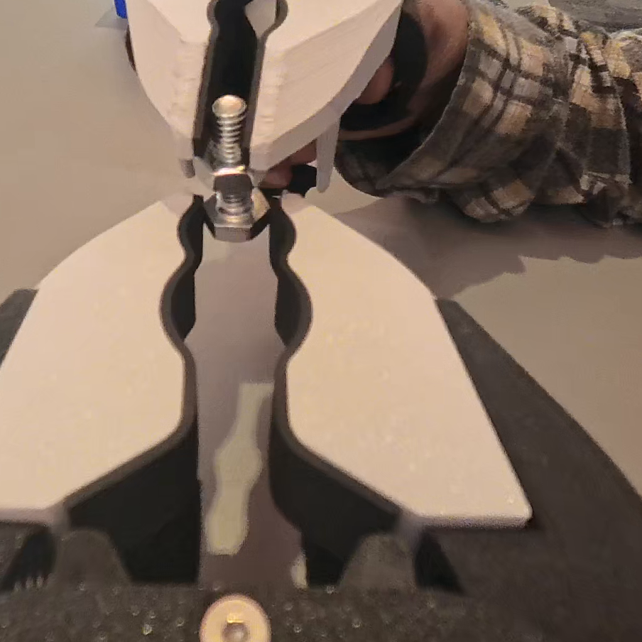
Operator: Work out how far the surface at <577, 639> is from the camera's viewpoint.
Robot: 0.062 m
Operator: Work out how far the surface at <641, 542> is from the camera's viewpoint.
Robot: 0.071 m
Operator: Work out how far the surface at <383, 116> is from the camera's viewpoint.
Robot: 0.220 m
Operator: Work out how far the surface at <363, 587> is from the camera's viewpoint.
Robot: 0.062 m
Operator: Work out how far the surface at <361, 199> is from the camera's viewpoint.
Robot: 0.342 m
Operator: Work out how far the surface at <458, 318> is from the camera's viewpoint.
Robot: 0.096 m
